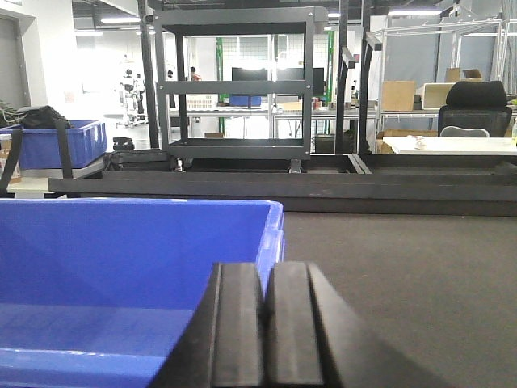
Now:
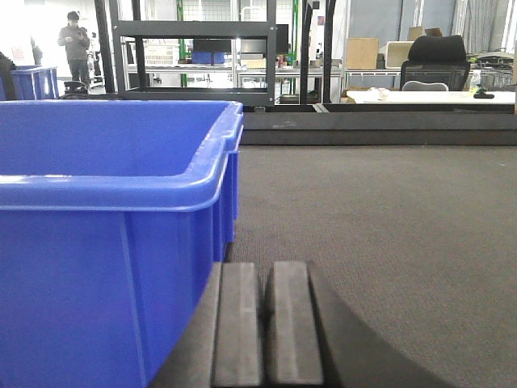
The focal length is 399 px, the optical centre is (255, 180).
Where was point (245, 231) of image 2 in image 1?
hidden
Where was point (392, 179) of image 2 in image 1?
[431, 262]
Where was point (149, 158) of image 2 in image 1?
[194, 252]
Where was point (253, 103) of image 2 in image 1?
[289, 155]
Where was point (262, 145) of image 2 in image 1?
[298, 212]
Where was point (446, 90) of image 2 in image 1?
[487, 136]
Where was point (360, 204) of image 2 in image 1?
[399, 295]
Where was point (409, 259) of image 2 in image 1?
[451, 373]
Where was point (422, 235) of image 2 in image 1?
[463, 340]
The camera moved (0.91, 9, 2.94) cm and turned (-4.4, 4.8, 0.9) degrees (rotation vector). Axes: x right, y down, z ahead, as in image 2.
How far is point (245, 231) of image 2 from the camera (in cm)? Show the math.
Same point in image 1: hidden, so can't triangulate
Estimated depth ≈ 54.3 cm
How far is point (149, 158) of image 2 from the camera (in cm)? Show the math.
Same point in image 1: (194, 252)
Lens distortion: small
Without the rotation = (194, 252) rotated by (4.4, -4.8, -0.9) degrees = (161, 223)
Shift in y = 223 − 158 = 65 px
Pixels from centre = 223 − 180 = 43 px
Depth = (focal length × move down − pixels from centre × move ahead) ÷ shift = (399 × 9 − 43 × 2.94) ÷ 65 = (3591 − 126.42) ÷ 65 = 3464.58 ÷ 65 = 53.3 cm
